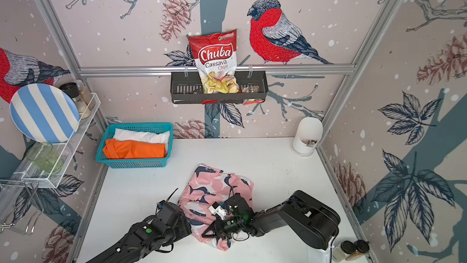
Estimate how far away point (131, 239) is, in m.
0.565
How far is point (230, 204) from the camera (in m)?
0.789
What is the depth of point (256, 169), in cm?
110.0
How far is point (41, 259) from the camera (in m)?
0.766
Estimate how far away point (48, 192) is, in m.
0.803
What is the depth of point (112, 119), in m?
1.178
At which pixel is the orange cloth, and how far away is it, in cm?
(113, 148), 108.1 cm
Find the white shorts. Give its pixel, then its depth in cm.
(163, 138), 113.9 cm
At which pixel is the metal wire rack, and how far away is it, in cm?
(19, 208), 68.3 cm
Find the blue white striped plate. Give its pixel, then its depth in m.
(45, 113), 0.743 m
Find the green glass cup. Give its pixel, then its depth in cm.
(43, 154), 72.0 cm
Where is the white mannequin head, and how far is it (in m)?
(310, 129), 1.121 m
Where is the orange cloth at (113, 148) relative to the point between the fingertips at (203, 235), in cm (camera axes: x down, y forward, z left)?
-35.7, 20.5, 45.0
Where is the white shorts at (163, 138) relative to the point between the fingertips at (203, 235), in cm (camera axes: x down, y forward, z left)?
-41.1, 26.3, 21.1
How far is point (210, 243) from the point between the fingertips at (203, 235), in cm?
5.0
